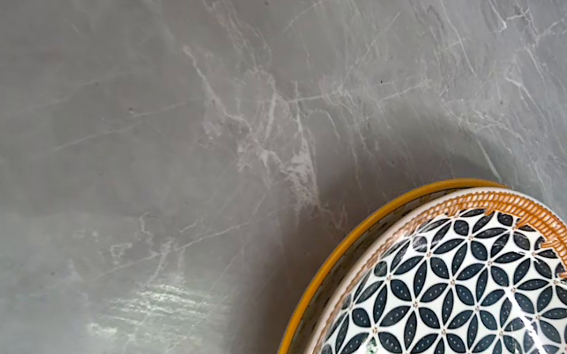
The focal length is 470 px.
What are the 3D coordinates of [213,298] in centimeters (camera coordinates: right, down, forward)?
(-2.9, 5.2, 21.9)

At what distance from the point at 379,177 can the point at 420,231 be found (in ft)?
0.128

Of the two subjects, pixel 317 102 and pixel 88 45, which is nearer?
pixel 88 45

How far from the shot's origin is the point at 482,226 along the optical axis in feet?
0.776

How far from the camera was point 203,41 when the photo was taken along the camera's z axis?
0.212 metres

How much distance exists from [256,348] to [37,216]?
0.104 m

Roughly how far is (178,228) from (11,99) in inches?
2.82

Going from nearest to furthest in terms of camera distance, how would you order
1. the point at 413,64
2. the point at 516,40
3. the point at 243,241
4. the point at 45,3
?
the point at 45,3, the point at 243,241, the point at 413,64, the point at 516,40

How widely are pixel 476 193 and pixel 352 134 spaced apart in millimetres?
67

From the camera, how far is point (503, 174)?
0.904ft

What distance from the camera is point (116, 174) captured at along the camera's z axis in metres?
0.203

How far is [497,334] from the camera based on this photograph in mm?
262

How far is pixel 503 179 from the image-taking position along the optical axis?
0.276 metres

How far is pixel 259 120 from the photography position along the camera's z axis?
221 mm

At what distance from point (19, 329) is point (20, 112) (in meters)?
0.075

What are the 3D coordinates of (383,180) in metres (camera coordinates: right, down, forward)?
(0.054, 0.002, 0.246)

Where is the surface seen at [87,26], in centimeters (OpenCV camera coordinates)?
(-7.0, -5.2, 19.8)

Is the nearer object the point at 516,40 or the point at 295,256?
the point at 295,256

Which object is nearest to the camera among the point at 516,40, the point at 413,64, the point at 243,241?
the point at 243,241

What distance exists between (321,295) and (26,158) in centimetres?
12.0

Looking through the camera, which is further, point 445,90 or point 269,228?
point 445,90

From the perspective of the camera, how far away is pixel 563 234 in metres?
0.234

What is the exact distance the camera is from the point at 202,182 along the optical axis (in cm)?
21.5
